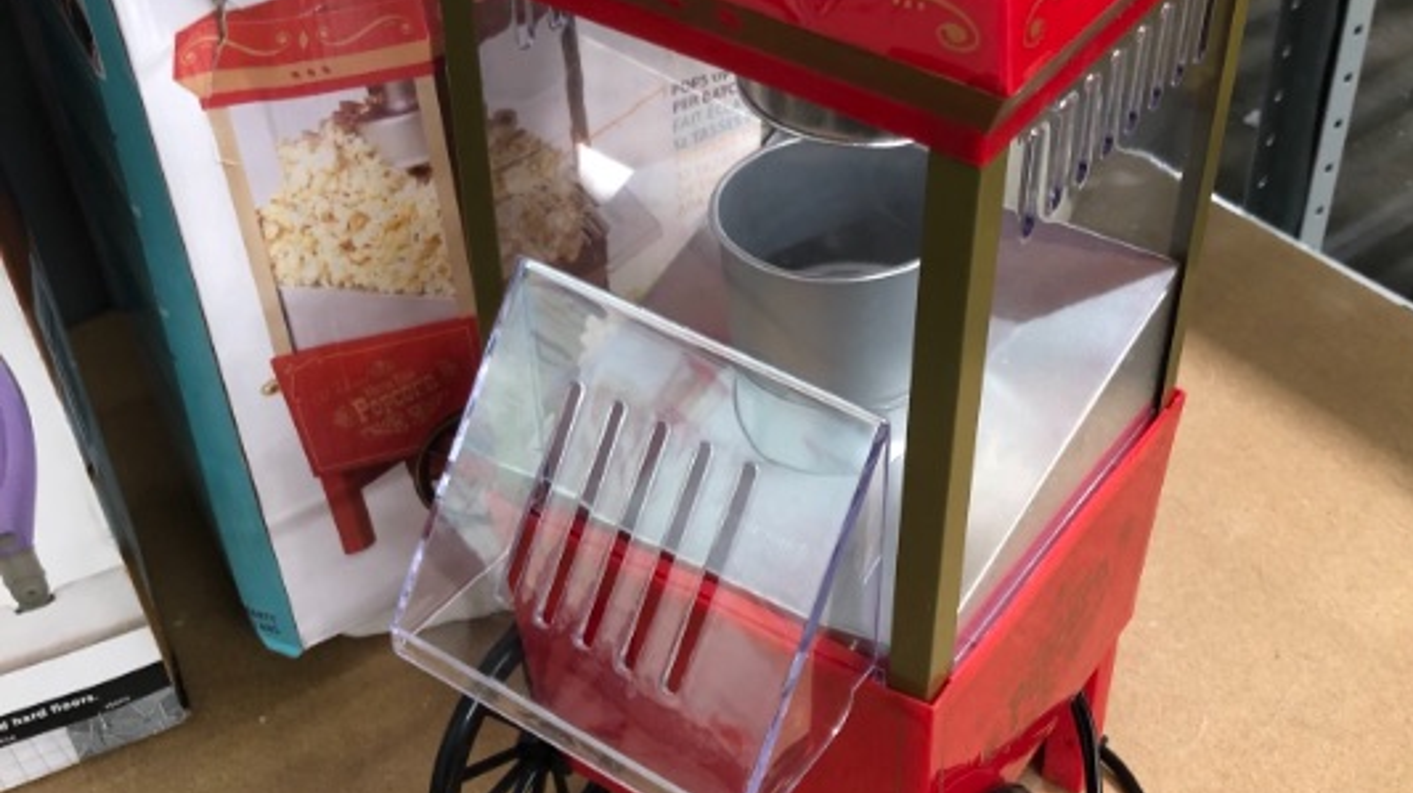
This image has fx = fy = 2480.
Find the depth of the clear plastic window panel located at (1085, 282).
83.2 cm

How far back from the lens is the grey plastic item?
85.3 cm

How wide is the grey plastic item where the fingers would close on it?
9.0 cm

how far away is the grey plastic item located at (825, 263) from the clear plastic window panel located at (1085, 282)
9.0 cm

